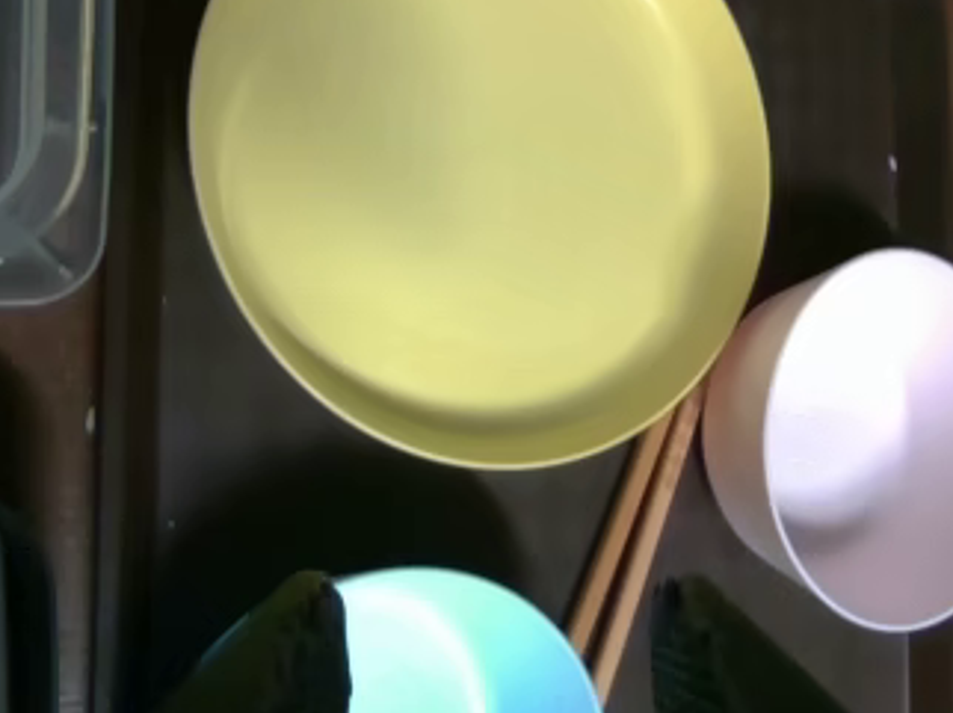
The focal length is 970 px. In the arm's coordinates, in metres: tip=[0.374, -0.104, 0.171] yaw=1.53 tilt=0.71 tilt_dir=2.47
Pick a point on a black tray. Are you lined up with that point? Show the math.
Black tray: pixel (253, 492)
Going straight down, the gripper lands at: (183, 468)
Gap right in the picture ≈ 0.018 m
Gap up in the picture ≈ -0.006 m
Picture right, in the arm's axes = (cos(yaw), sin(yaw)) = (cos(1.53), sin(1.53)) = (0.041, 0.999)
Picture up, in the arm's axes = (-sin(yaw), cos(yaw)) = (-0.999, 0.041)
Move = gap right * picture right + gap up * picture up = 0.018 * (0.041, 0.999) + (-0.006) * (-0.999, 0.041) = (0.007, 0.018) m
Target = tip + move = (0.374, -0.104) + (0.007, 0.018) = (0.381, -0.086) m
Length of the move = sqrt(0.007^2 + 0.018^2) = 0.019 m
Lined up (within 0.02 m)? 0.019 < 0.02, so yes
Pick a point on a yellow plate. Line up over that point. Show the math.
Yellow plate: pixel (480, 134)
Going straight down, the gripper lands at: (183, 468)
Gap right in the picture ≈ 0.081 m
Gap up in the picture ≈ 0.098 m
Picture right, in the arm's axes = (cos(yaw), sin(yaw)) = (cos(1.53), sin(1.53)) = (0.041, 0.999)
Picture up, in the arm's axes = (-sin(yaw), cos(yaw)) = (-0.999, 0.041)
Move = gap right * picture right + gap up * picture up = 0.081 * (0.041, 0.999) + 0.098 * (-0.999, 0.041) = (-0.095, 0.085) m
Target = tip + move = (0.374, -0.104) + (-0.095, 0.085) = (0.279, -0.019) m
Length of the move = sqrt((-0.095)^2 + 0.085^2) = 0.127 m
Already lined up (within 0.02 m)? 0.127 >= 0.02, so no
